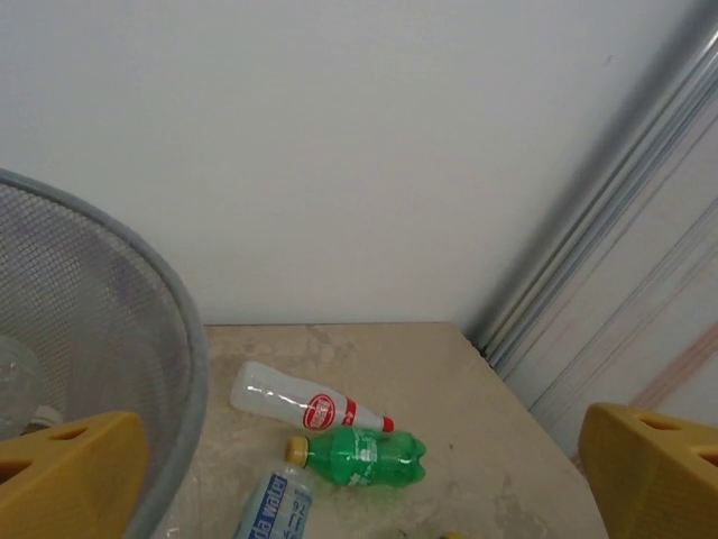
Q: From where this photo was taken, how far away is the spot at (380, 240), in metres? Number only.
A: 0.675
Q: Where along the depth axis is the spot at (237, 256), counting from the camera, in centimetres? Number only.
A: 57.7
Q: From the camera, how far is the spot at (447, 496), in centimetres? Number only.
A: 53.5
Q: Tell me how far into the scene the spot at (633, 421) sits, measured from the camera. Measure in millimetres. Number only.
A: 79
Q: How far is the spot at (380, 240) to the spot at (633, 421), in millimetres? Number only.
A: 600
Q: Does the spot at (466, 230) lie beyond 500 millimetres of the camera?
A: yes
